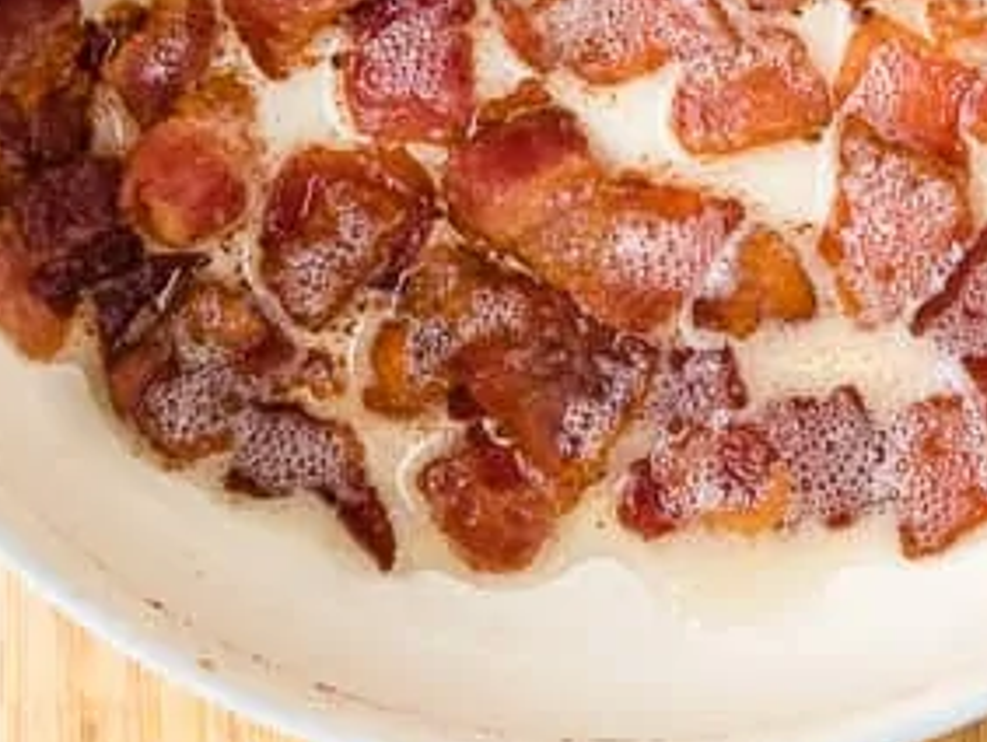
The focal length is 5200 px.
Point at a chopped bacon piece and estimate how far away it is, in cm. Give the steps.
Location: (586, 218)
Endpoints: (456, 152), (705, 281)
Size in the image = sqrt((705 - 456)^2 + (281 - 152)^2) = 280 px
True size: about 4.0 cm
Distance = focal length * true size / size in the image = 5200 * 4.0 / 280 = 74.3 cm
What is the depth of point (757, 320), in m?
0.744
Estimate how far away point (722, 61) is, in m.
0.739
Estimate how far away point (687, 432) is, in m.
0.744
